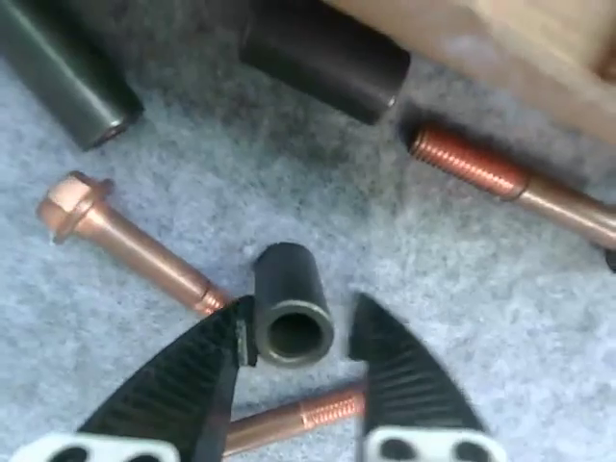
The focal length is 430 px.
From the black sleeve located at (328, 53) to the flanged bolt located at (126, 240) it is 74 millimeters.
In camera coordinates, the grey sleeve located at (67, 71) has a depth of 100 millimeters.
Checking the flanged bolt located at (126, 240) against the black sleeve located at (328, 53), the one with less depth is the black sleeve.
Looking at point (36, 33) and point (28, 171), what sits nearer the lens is point (36, 33).
